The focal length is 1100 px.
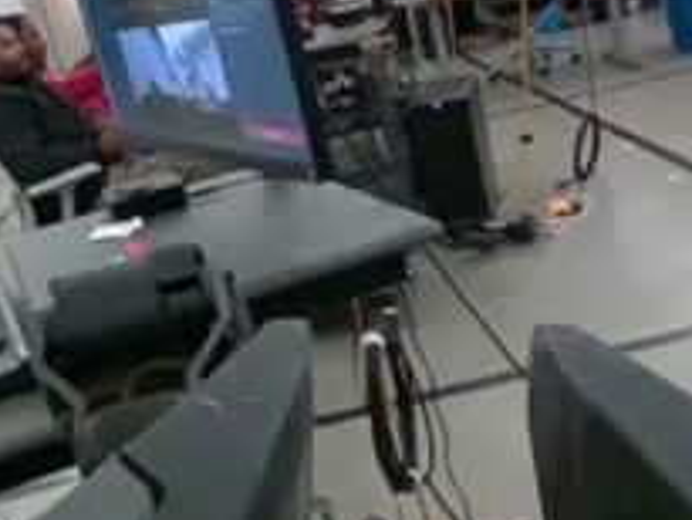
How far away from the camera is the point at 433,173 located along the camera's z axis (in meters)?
4.59

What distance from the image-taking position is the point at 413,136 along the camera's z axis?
4.55 meters

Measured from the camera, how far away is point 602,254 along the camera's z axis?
4.09 meters

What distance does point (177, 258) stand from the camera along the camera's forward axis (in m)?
0.48

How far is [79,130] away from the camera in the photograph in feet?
11.06

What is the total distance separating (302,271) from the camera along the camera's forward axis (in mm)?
1232

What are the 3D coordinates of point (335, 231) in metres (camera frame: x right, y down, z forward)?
(-0.013, -0.037, 1.339)

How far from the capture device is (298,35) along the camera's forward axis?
39.67 inches

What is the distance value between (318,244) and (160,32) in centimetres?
32.1

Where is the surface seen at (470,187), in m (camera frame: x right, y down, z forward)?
(0.519, -0.310, 4.601)

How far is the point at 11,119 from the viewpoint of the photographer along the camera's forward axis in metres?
3.33

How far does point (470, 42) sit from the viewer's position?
6070 mm

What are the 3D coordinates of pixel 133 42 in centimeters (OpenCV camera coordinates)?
(-28.0, -28.7, 141.8)

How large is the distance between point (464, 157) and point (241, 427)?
4532mm
